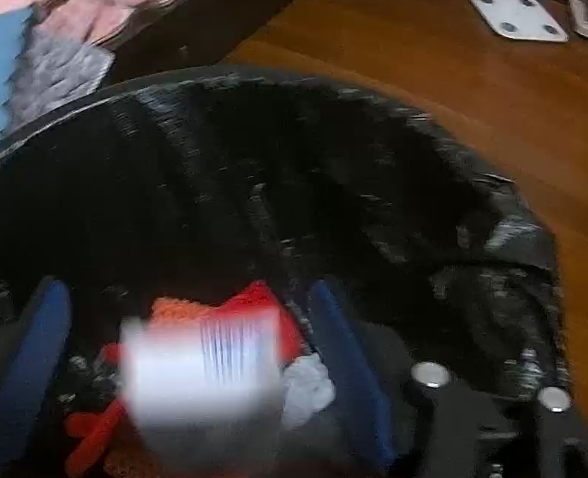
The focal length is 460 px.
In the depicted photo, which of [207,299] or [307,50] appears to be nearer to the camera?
[207,299]

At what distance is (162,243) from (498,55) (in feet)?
3.957

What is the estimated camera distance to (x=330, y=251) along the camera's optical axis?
0.330 metres

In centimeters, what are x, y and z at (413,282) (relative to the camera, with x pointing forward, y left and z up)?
(25.3, -6.8, -2.6)

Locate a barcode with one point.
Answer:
[232,348]

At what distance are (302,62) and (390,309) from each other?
98.1 centimetres

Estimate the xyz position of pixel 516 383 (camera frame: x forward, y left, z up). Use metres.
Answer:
(0.162, -0.091, -0.059)

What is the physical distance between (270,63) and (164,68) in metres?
0.298

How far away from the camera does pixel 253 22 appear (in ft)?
3.888

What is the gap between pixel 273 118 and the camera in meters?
0.297

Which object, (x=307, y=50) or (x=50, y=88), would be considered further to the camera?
(x=307, y=50)

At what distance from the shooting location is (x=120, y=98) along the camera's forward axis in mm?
275

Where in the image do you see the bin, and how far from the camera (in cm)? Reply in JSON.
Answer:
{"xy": [449, 160], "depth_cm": 24.1}

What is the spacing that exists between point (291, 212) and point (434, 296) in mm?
143

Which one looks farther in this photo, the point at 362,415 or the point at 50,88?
the point at 50,88

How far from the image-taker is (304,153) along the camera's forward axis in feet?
1.007

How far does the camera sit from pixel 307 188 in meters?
0.320

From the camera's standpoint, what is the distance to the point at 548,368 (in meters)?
0.161

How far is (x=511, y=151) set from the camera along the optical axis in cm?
95.4
